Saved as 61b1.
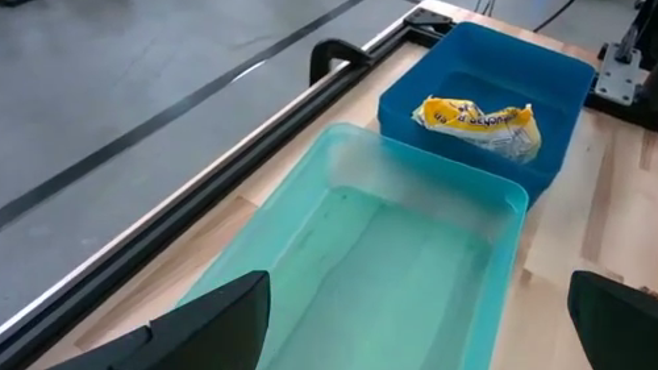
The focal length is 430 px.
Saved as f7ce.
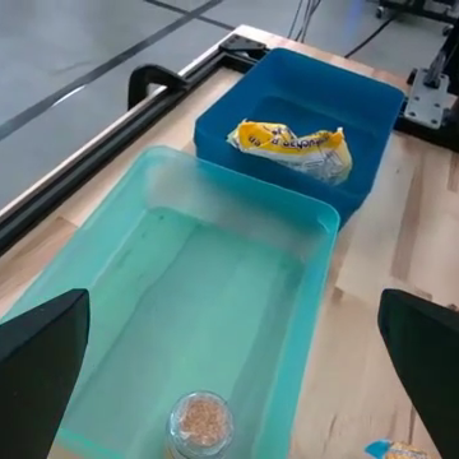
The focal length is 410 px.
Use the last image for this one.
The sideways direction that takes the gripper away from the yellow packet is left.
